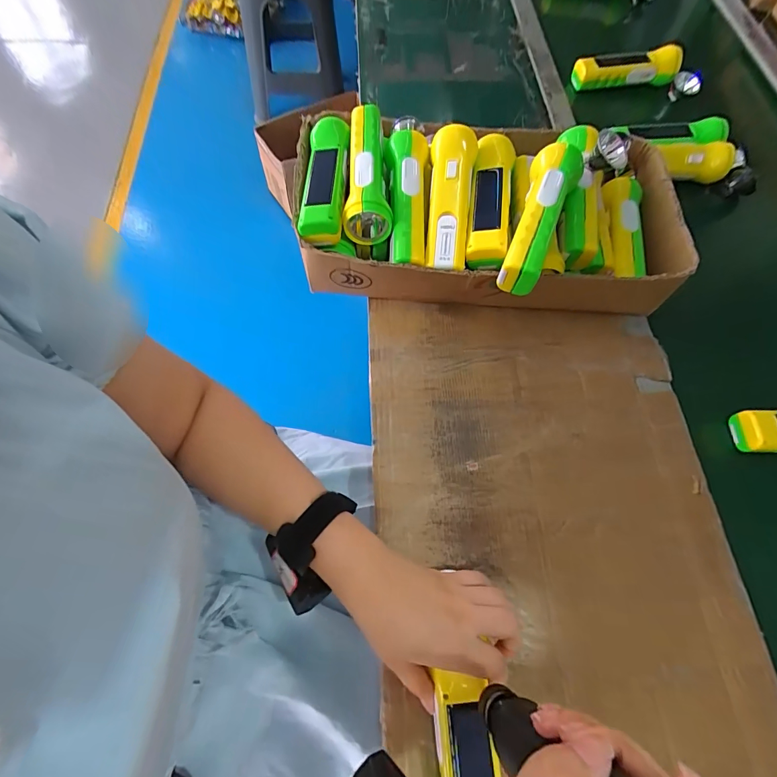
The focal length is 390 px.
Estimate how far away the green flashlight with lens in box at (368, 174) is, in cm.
43.7
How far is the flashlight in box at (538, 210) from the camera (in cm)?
39.8
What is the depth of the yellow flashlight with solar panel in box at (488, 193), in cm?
43.1
